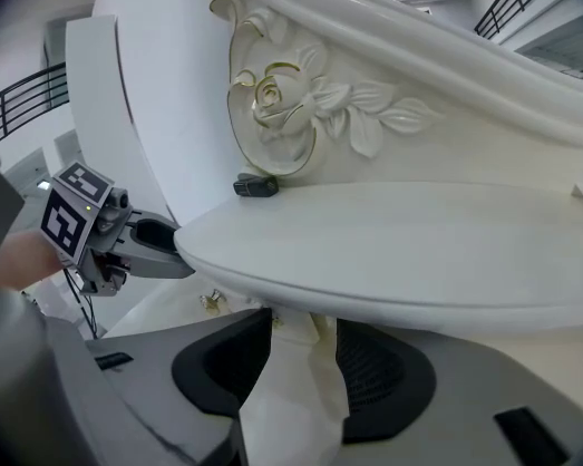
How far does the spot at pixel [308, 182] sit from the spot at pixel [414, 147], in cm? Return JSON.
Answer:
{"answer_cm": 10.9}
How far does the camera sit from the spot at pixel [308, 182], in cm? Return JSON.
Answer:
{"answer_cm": 18.0}
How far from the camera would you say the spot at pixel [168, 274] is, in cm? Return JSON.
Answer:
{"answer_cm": 17.6}
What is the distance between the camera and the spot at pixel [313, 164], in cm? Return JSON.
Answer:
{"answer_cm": 16.1}
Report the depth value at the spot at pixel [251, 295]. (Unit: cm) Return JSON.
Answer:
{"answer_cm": 9.3}
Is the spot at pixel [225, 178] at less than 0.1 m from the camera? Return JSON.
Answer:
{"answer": false}
